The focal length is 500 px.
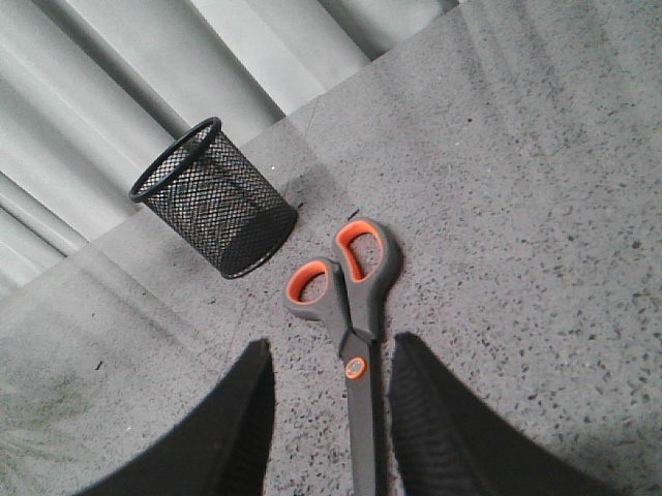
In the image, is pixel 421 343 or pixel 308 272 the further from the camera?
pixel 308 272

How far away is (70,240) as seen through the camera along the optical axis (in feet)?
2.77

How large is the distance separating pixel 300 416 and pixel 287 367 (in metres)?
0.04

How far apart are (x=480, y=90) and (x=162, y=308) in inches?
12.60

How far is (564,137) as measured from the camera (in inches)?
10.71

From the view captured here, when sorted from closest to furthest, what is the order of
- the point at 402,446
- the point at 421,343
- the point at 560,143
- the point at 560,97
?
the point at 421,343 → the point at 402,446 → the point at 560,143 → the point at 560,97

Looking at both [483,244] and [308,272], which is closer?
[483,244]

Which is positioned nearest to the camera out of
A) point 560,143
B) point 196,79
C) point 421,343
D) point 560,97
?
point 421,343

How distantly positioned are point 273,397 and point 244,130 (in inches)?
23.78

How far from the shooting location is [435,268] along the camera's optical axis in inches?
10.32

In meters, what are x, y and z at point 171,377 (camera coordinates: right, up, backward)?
(-0.114, -0.098, -0.353)

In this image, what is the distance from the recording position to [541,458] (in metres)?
0.07

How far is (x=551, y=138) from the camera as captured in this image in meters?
0.28

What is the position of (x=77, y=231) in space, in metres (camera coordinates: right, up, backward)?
(-0.420, 0.008, -0.831)

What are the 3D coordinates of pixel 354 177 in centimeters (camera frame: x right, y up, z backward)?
(1.5, 4.8, -40.2)

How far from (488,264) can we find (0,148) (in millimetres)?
749

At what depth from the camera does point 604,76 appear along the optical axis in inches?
11.36

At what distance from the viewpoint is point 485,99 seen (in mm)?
357

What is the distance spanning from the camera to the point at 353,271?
0.30m

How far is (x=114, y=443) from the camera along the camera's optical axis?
0.34 m

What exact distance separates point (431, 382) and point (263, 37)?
57.1 centimetres

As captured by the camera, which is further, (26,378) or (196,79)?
(196,79)

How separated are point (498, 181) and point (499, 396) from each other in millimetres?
132
